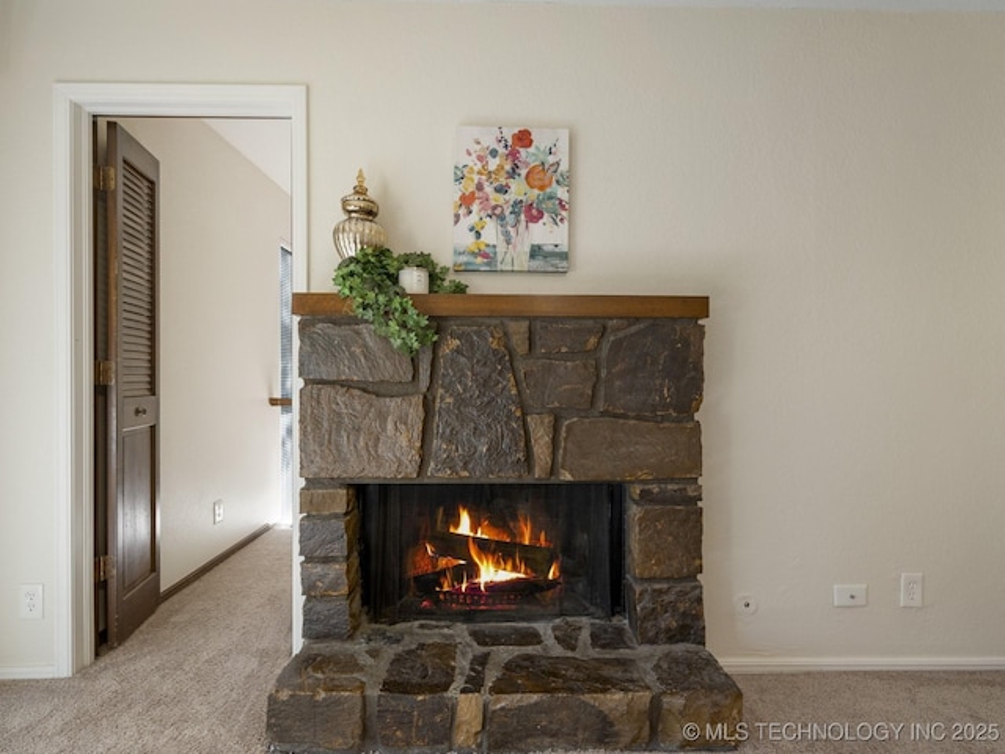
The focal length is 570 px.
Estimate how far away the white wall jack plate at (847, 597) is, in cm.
211.3
